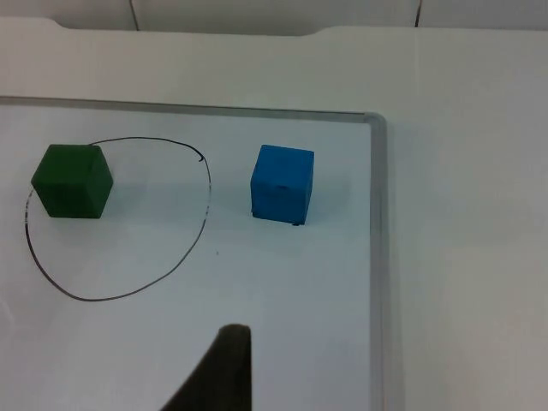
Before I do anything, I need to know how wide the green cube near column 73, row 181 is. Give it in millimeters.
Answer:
76 mm
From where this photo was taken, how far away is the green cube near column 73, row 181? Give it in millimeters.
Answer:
454 mm
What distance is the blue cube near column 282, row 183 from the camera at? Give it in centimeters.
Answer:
44.6 cm
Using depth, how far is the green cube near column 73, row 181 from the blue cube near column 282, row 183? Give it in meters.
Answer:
0.181 m
